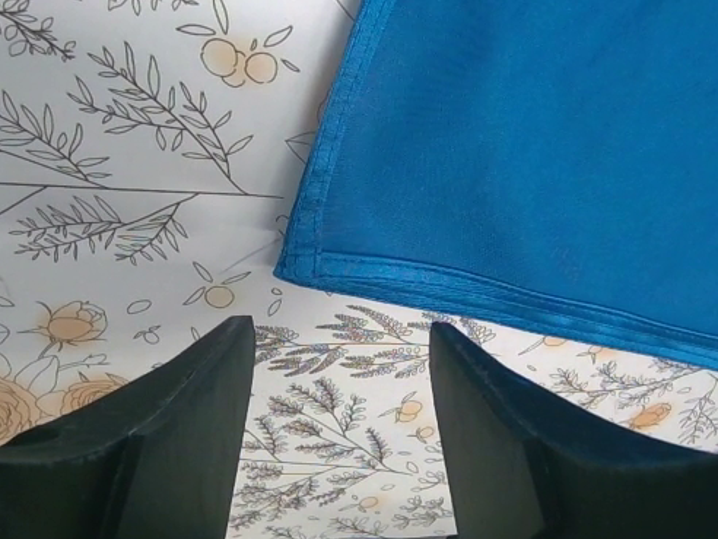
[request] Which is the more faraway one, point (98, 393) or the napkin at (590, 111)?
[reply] point (98, 393)
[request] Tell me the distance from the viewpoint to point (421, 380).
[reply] ~9.1 inches
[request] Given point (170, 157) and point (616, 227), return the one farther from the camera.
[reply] point (616, 227)
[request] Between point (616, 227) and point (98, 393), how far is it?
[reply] ~7.6 inches
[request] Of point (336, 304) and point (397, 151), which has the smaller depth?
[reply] point (397, 151)
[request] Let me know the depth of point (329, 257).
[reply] ~6.8 inches
